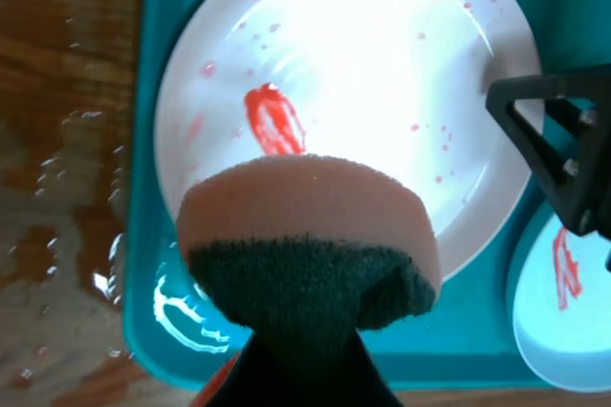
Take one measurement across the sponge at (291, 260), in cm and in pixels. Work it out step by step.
Real size ≈ 4.1 cm
Edges: (220, 309), (402, 186)
Apparent size = √((402 − 220)² + (309 − 186)²) = 220 px
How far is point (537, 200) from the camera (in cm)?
25.9
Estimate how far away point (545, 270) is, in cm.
27.4
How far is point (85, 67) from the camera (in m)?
0.19
